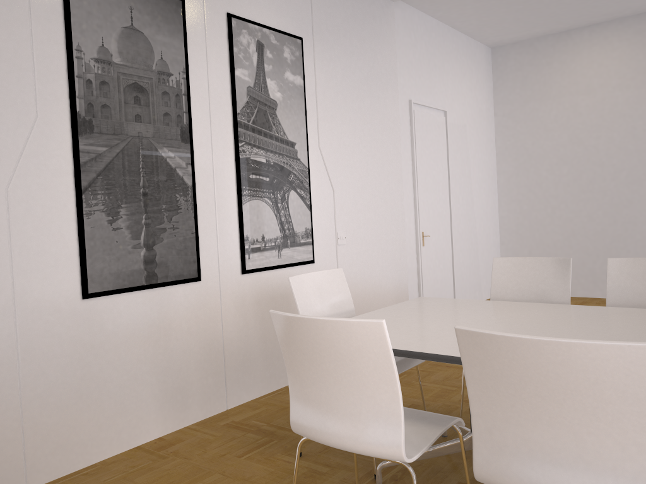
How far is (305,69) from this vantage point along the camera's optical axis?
14.5 ft

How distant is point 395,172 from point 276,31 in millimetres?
1914

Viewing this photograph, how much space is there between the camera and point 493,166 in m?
7.88

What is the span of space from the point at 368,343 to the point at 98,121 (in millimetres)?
2089

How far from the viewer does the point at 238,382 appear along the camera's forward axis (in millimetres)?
3783

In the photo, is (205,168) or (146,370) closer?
(146,370)

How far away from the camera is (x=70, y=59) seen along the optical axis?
291 cm

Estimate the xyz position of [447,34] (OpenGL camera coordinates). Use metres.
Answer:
(1.52, 2.39, -6.84)

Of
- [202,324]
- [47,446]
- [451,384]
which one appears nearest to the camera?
[47,446]

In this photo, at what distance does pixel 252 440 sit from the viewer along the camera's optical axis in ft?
10.4

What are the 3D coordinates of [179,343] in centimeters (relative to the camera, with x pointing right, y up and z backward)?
(-88, -69, -341)

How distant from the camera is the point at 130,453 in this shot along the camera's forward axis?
307 cm

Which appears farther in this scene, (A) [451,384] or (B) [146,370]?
(A) [451,384]

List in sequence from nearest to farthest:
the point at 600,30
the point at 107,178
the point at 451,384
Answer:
the point at 107,178 < the point at 451,384 < the point at 600,30

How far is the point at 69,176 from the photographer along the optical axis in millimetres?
2896

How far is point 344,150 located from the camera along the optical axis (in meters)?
4.81

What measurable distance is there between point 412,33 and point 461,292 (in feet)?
10.3

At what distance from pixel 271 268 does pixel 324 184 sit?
92 centimetres

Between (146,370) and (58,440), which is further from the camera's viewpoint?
(146,370)

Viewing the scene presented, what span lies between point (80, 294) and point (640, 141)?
6637mm

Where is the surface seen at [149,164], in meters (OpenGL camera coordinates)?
(-1.01, 0.38, -3.26)

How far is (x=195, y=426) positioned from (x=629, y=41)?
22.0 feet

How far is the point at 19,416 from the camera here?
8.77 feet
